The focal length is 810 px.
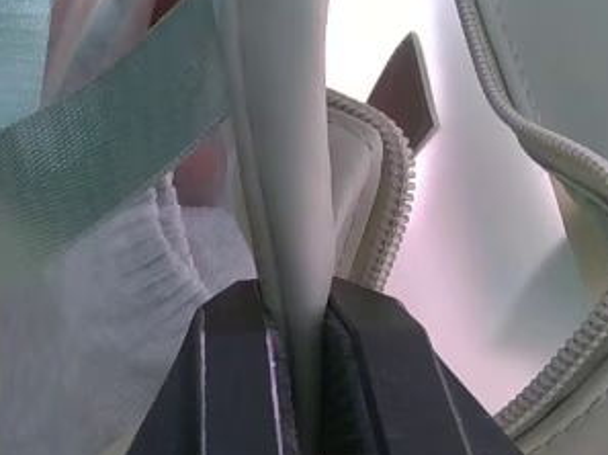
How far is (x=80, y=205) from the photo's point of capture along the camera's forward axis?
0.372 ft

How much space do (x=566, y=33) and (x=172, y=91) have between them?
6.5cm

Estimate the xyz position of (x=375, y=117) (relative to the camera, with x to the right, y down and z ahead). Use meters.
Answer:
(0.009, -0.014, 0.107)

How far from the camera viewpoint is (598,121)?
12.4cm

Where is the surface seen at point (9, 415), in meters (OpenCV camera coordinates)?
(-0.067, 0.043, 0.176)

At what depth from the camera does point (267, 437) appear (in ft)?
0.210

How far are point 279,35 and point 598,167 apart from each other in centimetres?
4.8

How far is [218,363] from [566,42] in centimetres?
8.5

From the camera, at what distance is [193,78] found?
9.6 centimetres

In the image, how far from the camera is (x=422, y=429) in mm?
67

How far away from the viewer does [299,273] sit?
0.275 feet

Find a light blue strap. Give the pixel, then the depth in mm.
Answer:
(60, 128), 109 mm

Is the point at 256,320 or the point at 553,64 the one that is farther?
the point at 553,64

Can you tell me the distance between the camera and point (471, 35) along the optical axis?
0.129 metres

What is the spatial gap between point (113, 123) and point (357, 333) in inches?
1.86

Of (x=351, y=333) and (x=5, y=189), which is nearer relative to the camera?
(x=351, y=333)

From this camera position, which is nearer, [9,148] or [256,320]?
[256,320]

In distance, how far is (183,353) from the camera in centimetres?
7.4
